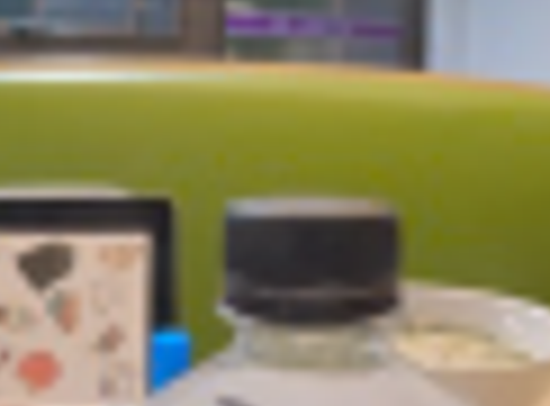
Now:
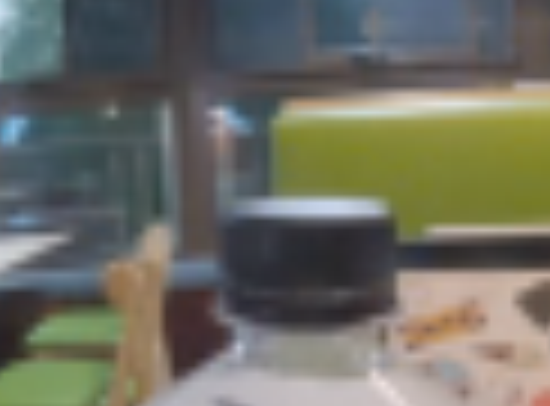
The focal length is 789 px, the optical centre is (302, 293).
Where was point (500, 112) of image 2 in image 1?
[96, 82]
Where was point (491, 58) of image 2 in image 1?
[151, 35]
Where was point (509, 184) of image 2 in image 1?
[98, 155]
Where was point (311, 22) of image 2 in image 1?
out of view
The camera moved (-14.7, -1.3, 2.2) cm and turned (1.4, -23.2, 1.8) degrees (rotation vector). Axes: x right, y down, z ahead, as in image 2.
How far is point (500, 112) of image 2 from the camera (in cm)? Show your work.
Same point in image 1: (96, 82)
Lens distortion: too large to triangulate
Depth ≈ 113.5 cm
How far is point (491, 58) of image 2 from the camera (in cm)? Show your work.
Same point in image 1: (151, 35)
Lens distortion: too large to triangulate
Depth ≈ 295.3 cm
